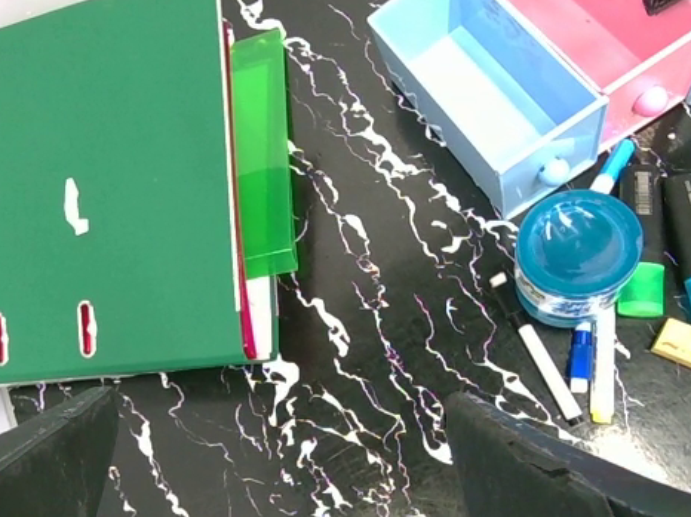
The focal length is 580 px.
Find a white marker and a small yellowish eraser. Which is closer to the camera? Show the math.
White marker: pixel (501, 286), depth ≈ 40.7 cm
Small yellowish eraser: pixel (687, 345), depth ≈ 35.1 cm
Compare the depths: 35.1 < 40.7
Closer to the camera: small yellowish eraser
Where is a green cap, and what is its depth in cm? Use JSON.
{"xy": [644, 294], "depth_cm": 36.4}
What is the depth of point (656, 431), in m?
0.35
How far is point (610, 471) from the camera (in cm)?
9.3
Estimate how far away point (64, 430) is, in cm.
11.7
